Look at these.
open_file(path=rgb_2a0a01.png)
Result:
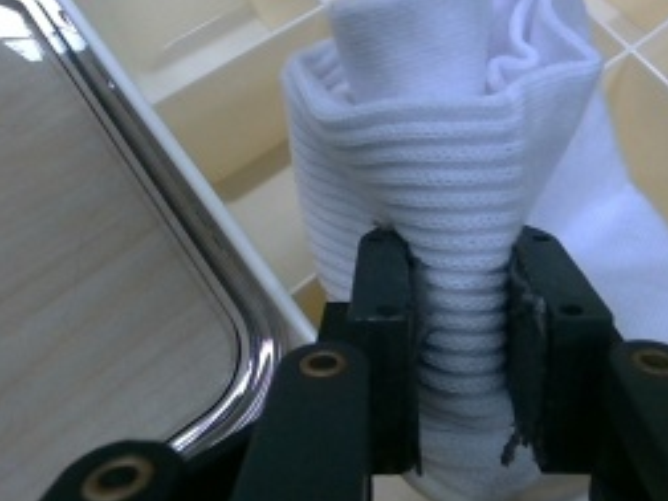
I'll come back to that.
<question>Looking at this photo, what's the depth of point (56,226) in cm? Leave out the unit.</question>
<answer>19.8</answer>
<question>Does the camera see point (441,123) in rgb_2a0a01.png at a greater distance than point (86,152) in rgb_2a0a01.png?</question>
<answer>Nope</answer>
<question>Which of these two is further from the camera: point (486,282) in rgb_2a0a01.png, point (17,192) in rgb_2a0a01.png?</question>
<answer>point (17,192) in rgb_2a0a01.png</answer>
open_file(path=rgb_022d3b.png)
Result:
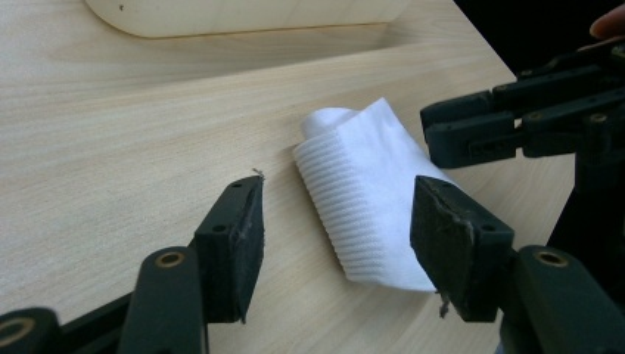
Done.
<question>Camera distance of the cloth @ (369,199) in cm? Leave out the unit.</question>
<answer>14.7</answer>
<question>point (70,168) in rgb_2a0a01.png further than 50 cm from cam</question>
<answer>Nope</answer>
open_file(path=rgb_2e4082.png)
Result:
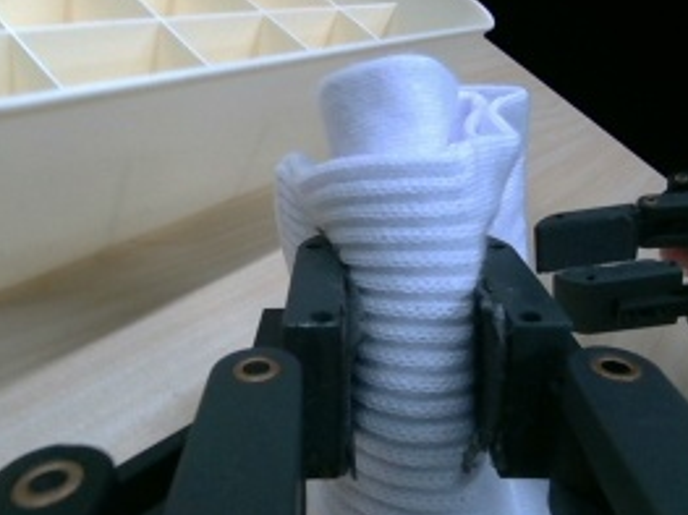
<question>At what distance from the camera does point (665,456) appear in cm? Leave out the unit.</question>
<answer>5.3</answer>
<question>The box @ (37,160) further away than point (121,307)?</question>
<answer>Nope</answer>
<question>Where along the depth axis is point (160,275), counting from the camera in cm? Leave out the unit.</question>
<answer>20.2</answer>
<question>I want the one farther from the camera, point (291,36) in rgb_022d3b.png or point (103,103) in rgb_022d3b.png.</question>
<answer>point (291,36) in rgb_022d3b.png</answer>
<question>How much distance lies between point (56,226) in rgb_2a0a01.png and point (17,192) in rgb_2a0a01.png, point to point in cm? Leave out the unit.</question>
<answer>2.0</answer>
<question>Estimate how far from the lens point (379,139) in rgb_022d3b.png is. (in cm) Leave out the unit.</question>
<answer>16.2</answer>
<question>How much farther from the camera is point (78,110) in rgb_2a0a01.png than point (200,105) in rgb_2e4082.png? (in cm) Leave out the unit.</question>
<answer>5.2</answer>
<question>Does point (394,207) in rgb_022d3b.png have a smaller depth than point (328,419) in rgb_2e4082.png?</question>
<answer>Nope</answer>
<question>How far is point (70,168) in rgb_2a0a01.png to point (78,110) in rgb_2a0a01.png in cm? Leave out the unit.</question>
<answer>2.3</answer>
